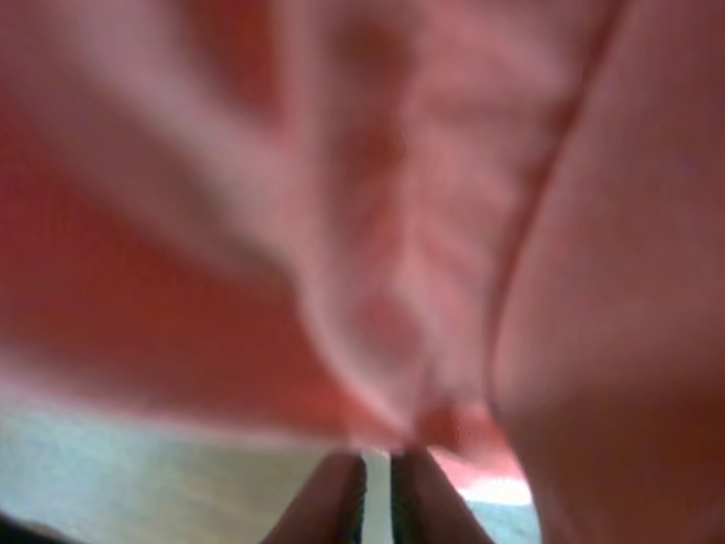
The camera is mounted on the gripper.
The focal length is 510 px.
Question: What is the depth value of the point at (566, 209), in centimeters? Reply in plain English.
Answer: 8.6 centimetres.

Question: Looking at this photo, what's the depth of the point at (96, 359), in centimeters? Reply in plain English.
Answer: Close to 12.8 centimetres.

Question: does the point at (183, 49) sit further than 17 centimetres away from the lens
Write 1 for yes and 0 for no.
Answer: 0

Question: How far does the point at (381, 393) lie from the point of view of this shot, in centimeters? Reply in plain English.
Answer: Around 11.6 centimetres.

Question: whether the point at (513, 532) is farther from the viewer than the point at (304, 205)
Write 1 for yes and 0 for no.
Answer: 1

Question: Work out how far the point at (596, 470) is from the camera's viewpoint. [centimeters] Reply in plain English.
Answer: Estimated at 10.9 centimetres.

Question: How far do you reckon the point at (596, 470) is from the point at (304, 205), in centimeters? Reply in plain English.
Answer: 8.4 centimetres or so.

